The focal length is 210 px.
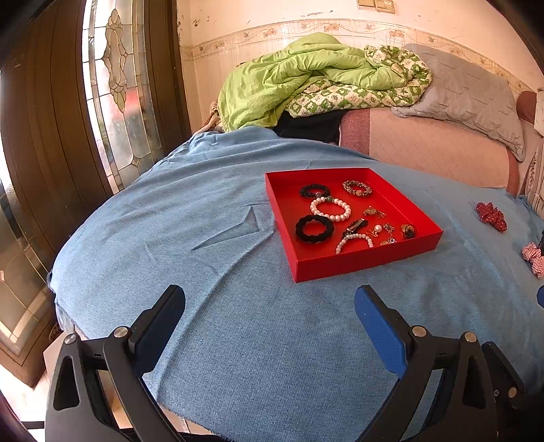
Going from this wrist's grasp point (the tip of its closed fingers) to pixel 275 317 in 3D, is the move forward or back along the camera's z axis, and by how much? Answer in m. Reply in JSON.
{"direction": "forward", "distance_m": 0.062}

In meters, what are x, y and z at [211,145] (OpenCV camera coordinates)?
(-0.206, -0.286, 0.676)

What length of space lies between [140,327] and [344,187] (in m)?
0.408

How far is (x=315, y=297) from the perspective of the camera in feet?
0.690

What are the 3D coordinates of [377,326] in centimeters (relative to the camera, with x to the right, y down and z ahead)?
(4.9, 4.6, 7.9)

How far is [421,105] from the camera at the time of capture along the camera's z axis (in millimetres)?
464

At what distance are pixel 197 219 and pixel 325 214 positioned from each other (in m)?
0.209

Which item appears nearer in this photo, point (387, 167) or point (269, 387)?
point (269, 387)

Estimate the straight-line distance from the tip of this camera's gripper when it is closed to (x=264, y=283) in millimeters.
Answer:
103

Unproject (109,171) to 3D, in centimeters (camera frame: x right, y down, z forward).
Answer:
(-71.8, -24.8, 70.8)

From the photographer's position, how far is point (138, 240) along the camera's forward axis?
11.40 inches

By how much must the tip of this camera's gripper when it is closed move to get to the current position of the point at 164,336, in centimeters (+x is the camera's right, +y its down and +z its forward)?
(-4.8, 1.5, -5.4)

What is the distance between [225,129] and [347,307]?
0.769 metres

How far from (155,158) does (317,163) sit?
0.873m

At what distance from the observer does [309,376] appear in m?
0.142

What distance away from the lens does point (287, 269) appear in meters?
0.244

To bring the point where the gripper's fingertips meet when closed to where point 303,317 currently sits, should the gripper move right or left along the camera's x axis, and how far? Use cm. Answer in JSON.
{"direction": "right", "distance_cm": 3.3}

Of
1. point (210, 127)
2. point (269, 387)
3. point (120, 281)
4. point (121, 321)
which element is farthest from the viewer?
point (210, 127)

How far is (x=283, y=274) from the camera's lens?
0.780ft

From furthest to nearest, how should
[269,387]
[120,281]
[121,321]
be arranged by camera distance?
[120,281] > [121,321] > [269,387]

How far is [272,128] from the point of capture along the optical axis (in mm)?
714

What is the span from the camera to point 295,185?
415 mm

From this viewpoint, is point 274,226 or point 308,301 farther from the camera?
point 274,226

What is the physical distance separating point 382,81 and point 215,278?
729mm

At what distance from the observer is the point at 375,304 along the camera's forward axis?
8.6 centimetres

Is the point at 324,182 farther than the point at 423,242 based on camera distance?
Yes

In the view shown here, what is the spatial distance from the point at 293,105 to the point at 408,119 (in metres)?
0.414
